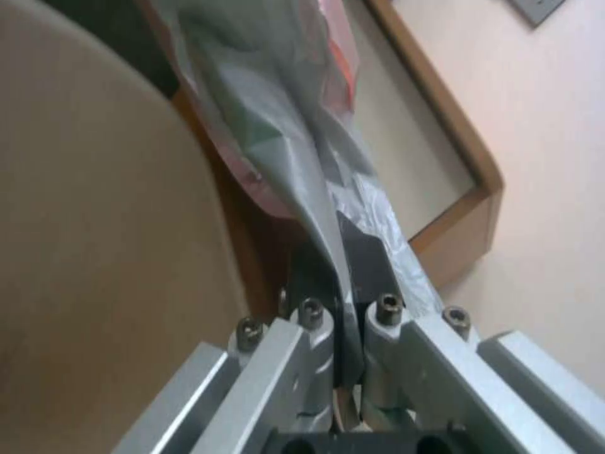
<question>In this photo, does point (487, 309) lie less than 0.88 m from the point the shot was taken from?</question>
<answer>Yes</answer>
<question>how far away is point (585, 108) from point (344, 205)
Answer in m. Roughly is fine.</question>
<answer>Roughly 0.60 m</answer>
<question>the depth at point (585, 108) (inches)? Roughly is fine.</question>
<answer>Roughly 20 in</answer>
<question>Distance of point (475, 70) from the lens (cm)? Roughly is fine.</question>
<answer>Roughly 60 cm</answer>
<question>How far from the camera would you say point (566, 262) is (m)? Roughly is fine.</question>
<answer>Roughly 0.49 m</answer>
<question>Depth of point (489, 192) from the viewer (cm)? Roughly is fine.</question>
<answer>Roughly 27 cm</answer>
